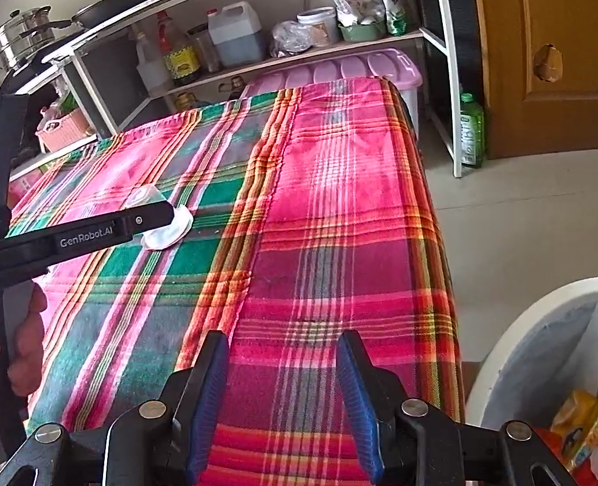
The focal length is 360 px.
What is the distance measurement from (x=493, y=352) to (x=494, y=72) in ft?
3.188

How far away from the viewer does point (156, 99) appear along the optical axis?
1189 mm

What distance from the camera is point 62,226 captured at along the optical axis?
0.148 meters

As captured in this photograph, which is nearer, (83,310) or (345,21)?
(83,310)

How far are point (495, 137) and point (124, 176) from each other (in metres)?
1.055

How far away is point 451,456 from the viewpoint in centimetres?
6.0

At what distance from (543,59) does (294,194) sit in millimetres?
1032

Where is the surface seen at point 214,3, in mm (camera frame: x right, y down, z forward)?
(-283, -843, 1021)

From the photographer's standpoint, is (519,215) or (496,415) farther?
(519,215)

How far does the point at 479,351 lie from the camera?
64.2 centimetres

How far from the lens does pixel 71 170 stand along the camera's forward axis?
0.486 metres

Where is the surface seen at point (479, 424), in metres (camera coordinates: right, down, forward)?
(0.097, 0.094, 0.154)

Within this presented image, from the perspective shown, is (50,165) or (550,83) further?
(50,165)

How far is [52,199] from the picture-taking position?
42.4cm

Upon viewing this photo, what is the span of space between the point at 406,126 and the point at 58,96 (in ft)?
4.010

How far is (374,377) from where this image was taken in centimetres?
9.2

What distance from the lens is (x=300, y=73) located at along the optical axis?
107.3 centimetres
